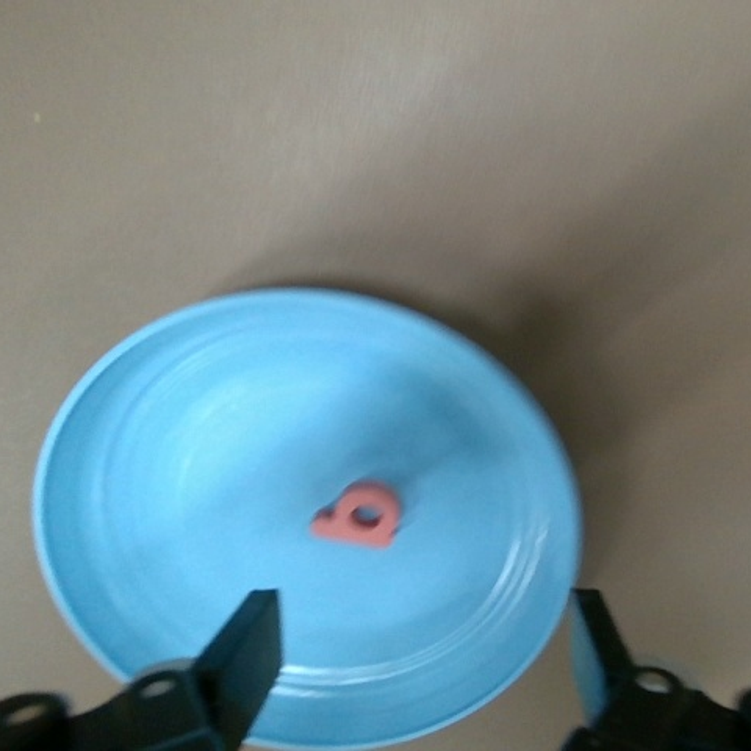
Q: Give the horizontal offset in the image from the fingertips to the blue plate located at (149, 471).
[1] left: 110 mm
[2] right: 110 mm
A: [1] left: 110 mm
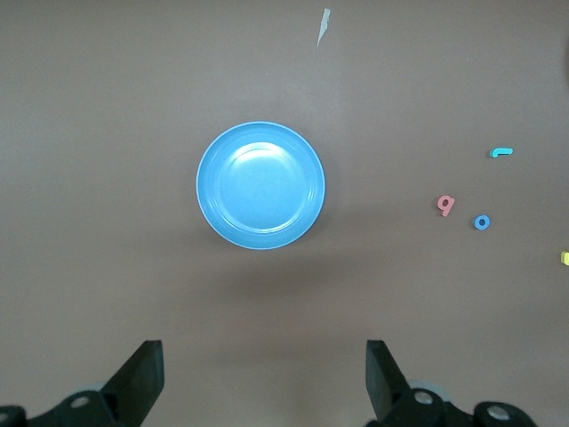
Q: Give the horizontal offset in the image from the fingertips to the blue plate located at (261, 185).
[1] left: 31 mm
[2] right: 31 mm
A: [1] left: 31 mm
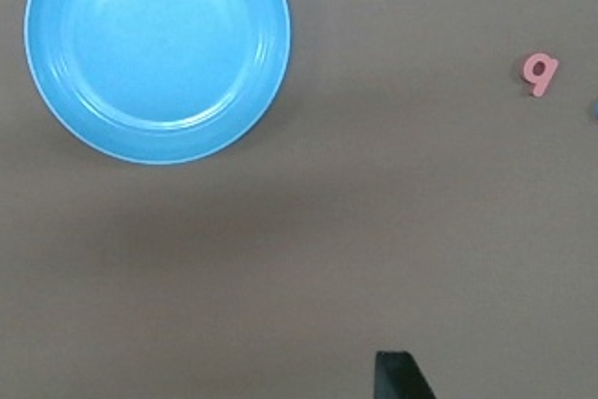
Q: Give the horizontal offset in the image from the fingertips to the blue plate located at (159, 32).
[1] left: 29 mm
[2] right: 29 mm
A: [1] left: 29 mm
